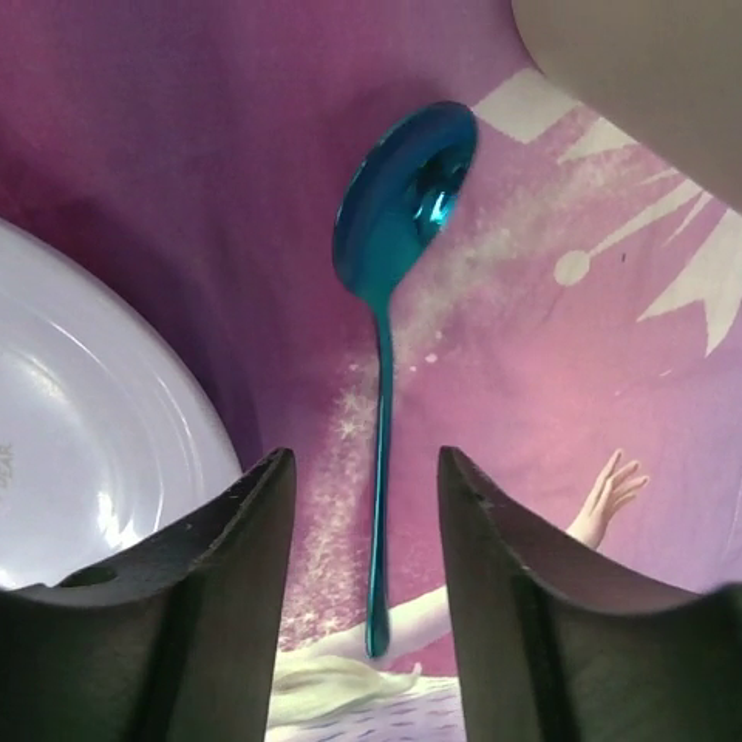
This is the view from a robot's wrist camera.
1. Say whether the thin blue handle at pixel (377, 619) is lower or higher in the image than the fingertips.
lower
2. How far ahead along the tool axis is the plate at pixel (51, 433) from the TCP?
roughly 2.1 cm
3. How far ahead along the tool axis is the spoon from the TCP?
roughly 5.0 cm
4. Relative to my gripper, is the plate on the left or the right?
left
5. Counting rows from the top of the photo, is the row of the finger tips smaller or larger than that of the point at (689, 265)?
larger
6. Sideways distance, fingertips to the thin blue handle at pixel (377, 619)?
0.3 cm right
